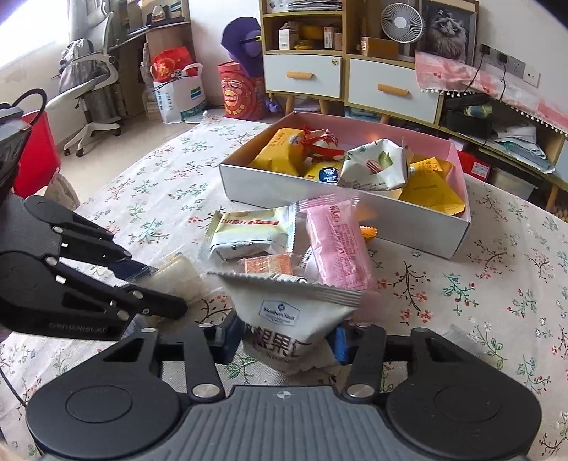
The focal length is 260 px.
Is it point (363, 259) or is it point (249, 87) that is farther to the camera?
point (249, 87)

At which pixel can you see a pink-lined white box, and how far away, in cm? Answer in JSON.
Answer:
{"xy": [408, 223], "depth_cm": 21.0}

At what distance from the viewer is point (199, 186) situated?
0.32 m

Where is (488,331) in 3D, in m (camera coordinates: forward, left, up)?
(0.162, -0.168, -0.067)

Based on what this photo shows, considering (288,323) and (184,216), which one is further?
(184,216)

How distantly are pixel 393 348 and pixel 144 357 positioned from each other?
0.08m

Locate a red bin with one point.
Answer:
(36, 153)

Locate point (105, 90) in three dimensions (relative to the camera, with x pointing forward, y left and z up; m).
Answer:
(1.499, 1.480, 1.323)

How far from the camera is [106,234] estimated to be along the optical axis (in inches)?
7.17

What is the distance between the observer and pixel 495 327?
0.16 meters

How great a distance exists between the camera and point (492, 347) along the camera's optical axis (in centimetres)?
15.2

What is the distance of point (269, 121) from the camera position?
50.40 inches

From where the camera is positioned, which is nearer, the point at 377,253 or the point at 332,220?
the point at 332,220

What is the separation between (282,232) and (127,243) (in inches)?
6.89

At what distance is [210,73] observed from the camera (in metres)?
1.41

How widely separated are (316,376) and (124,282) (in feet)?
0.62

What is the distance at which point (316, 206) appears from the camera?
7.92 inches

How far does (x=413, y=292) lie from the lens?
0.640 ft

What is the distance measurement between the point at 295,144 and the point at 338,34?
1.00 meters
